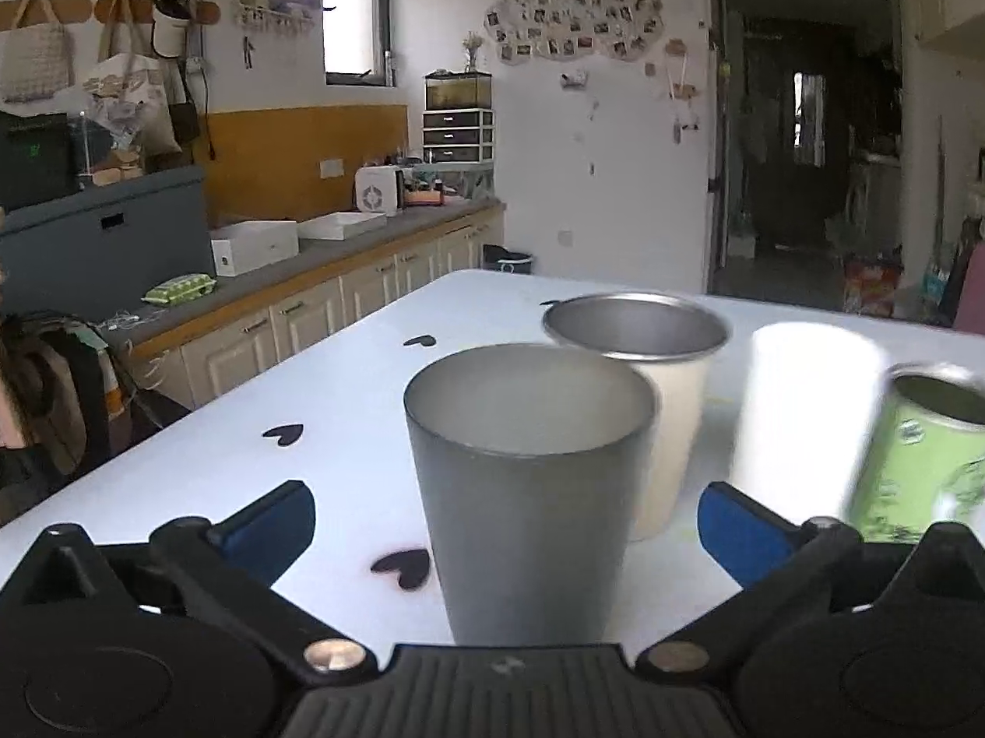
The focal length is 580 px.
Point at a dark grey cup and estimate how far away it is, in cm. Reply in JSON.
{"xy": [532, 492], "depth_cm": 14.6}
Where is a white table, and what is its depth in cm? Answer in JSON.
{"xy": [321, 461], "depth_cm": 33.0}
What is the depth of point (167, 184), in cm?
136.3
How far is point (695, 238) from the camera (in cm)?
265.2
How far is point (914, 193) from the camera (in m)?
2.125
